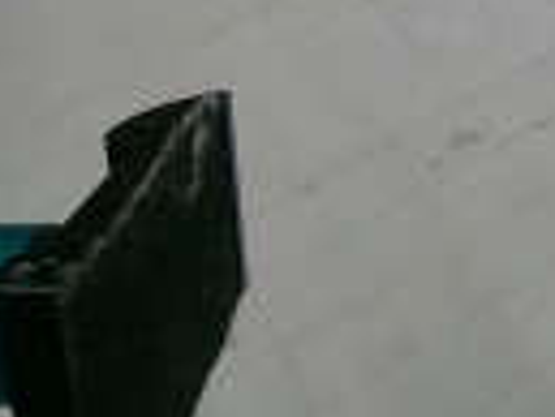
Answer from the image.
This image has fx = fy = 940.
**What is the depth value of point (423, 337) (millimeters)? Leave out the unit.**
206

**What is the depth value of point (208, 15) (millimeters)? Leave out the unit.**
307

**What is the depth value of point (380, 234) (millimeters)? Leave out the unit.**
228

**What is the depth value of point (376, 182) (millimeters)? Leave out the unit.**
239

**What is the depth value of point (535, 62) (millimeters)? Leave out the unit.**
246

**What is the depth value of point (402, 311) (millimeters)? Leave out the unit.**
212

